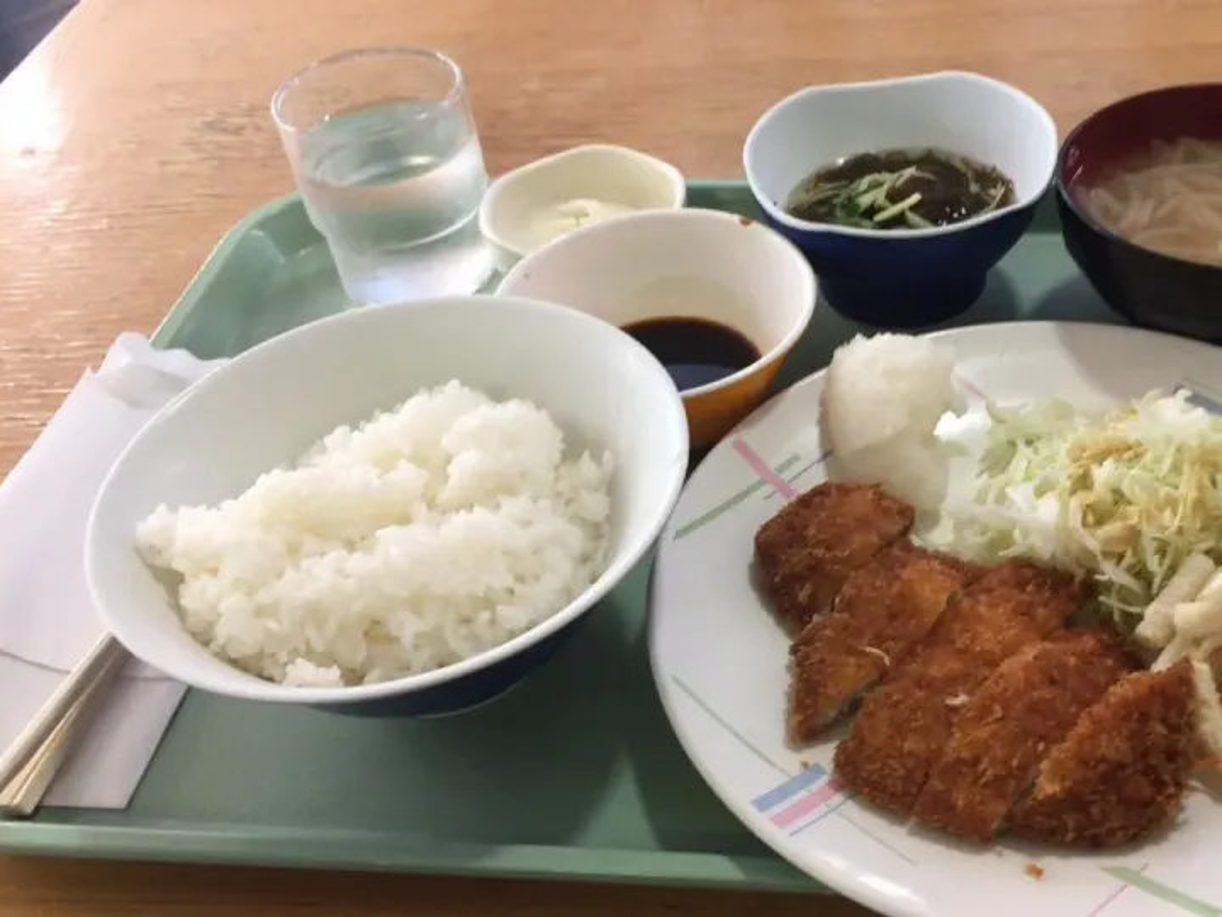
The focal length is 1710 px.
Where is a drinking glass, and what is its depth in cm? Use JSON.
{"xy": [389, 170], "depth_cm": 55.5}
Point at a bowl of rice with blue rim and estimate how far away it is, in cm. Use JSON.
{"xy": [387, 506], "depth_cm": 42.9}
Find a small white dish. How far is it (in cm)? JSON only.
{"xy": [686, 287], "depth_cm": 52.1}
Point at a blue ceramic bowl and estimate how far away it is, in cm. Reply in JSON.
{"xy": [350, 393], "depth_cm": 46.5}
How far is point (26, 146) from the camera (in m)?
0.662
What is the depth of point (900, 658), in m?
0.412
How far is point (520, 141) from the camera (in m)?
0.644
